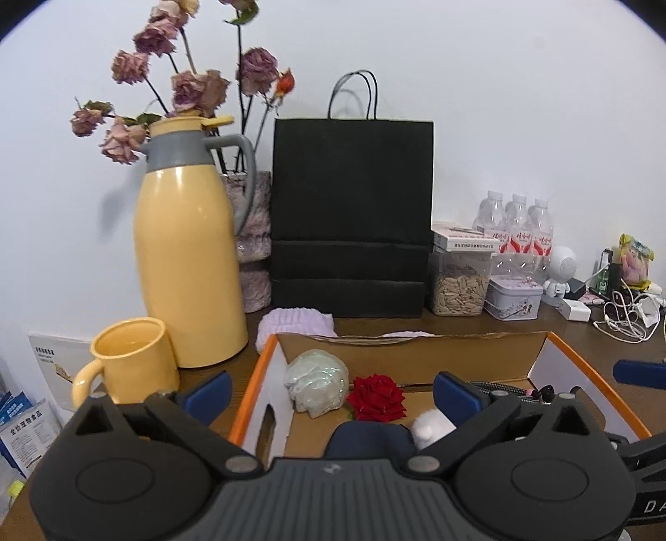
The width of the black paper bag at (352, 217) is 253 millimeters.
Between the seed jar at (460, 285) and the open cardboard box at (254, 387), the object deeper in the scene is the seed jar.
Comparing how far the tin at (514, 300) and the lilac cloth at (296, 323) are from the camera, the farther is the tin.
